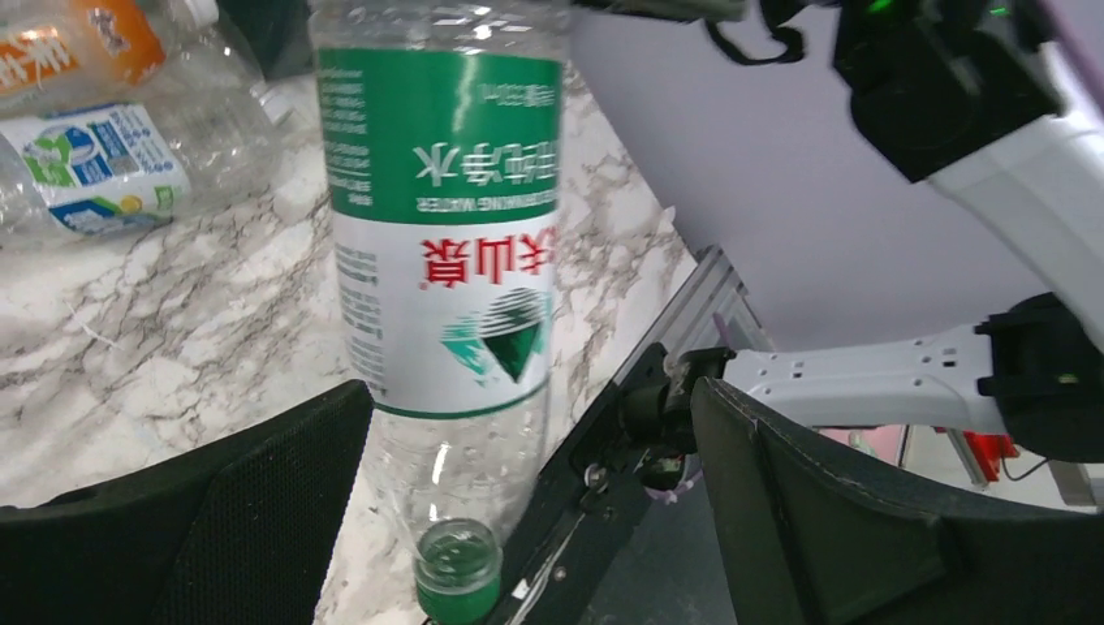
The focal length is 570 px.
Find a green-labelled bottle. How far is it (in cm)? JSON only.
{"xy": [443, 222], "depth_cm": 13.1}
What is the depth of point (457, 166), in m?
0.128
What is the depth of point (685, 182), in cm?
76.9
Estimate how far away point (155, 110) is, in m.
0.342
